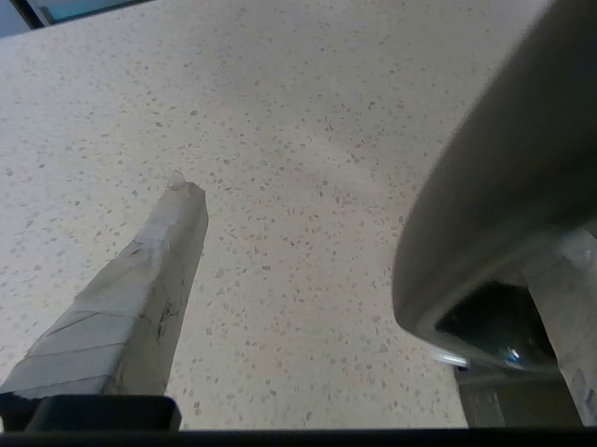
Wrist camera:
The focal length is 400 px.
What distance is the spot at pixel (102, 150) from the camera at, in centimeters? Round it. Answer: The camera is 23 centimeters from the spot at pixel (102, 150).
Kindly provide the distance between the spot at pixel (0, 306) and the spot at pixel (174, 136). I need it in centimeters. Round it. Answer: It's about 12 centimeters.
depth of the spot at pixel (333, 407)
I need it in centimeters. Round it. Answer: That's 18 centimeters.
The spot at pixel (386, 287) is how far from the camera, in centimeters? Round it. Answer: Around 20 centimeters.
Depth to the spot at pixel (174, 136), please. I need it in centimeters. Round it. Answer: Depth: 24 centimeters.
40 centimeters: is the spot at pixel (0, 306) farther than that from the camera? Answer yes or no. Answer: No
